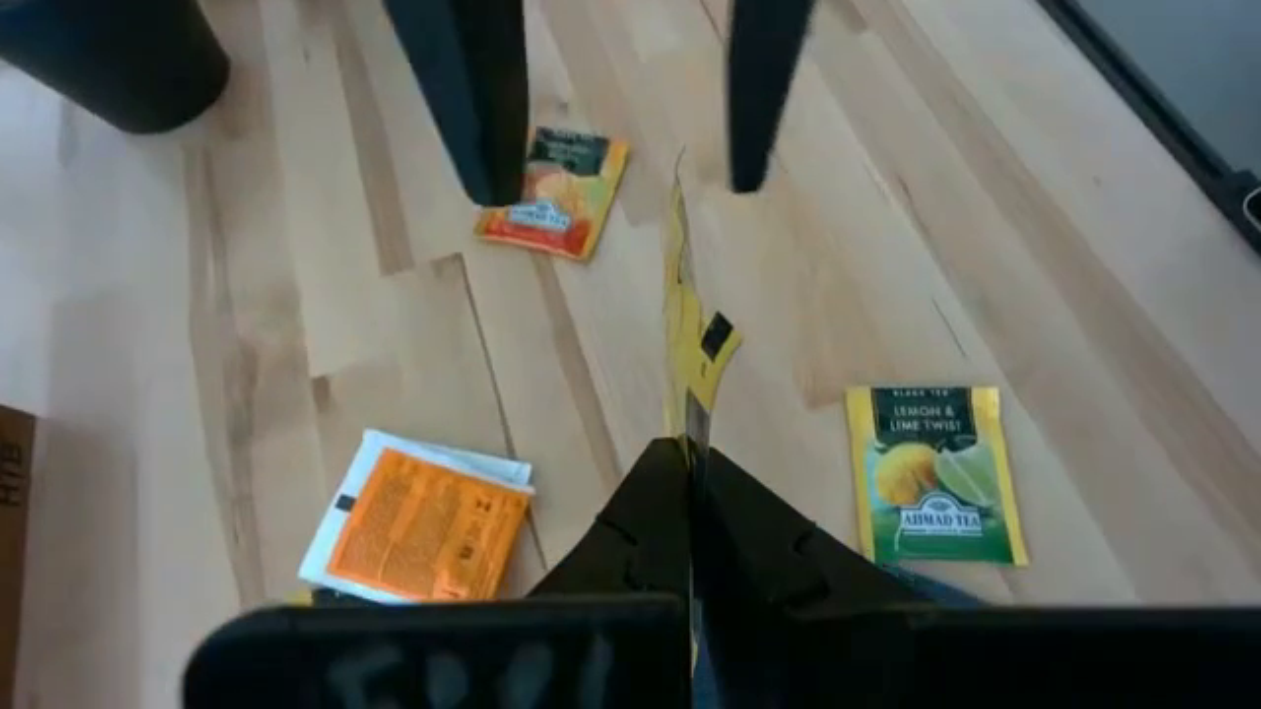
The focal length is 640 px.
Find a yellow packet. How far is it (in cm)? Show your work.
Position in the image: (938, 513)
Endpoints: (937, 388), (937, 558)
Size in the image = 558 - 388 = 170 px
Real size ~ 7.3 cm
Distance from the camera = focal length * real size / size in the image = 640 * 7.3 / 170 = 27.5 cm
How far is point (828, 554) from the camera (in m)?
0.069
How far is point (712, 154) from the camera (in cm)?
34.7
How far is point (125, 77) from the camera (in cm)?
34.8
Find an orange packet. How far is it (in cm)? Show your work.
Position in the image: (426, 538)
Endpoints: (353, 508), (507, 558)
Size in the image = sqrt((507 - 353)**2 + (558 - 508)**2) = 162 px
Real size ~ 7.0 cm
Distance from the camera = focal length * real size / size in the image = 640 * 7.0 / 162 = 27.7 cm
